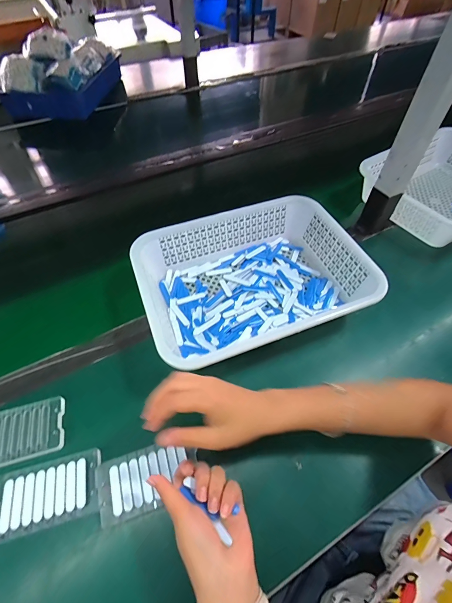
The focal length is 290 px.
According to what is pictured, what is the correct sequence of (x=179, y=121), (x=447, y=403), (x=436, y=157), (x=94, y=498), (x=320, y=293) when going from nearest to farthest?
(x=447, y=403), (x=94, y=498), (x=320, y=293), (x=436, y=157), (x=179, y=121)

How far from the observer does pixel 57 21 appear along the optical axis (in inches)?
51.06

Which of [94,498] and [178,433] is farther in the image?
[94,498]

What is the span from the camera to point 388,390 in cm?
34.2

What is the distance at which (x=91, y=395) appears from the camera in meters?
0.430

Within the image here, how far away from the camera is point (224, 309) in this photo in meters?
0.501

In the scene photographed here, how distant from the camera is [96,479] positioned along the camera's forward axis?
1.182 feet

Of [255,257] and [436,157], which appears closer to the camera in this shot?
[255,257]

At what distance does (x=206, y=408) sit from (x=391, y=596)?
0.200 m

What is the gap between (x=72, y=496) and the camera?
0.350m

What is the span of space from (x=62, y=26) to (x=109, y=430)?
69.43 inches

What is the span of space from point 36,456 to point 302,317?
1.405 ft

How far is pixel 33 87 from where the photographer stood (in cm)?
93.7

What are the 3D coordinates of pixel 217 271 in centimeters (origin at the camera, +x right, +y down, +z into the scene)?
(-1.6, -5.8, 56.8)

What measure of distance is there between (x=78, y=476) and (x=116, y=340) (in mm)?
193

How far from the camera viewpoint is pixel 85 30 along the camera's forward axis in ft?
4.257

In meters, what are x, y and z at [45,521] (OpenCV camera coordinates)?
(-0.206, 0.250, 0.336)

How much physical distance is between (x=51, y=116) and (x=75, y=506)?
1185 millimetres

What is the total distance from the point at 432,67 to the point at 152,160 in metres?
0.645

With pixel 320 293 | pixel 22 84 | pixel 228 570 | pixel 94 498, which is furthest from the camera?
pixel 22 84

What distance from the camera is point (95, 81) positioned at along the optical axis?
3.208ft

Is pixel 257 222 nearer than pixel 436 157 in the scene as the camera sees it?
Yes

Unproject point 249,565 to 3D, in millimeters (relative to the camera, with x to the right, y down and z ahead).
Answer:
(22, 244, 273)
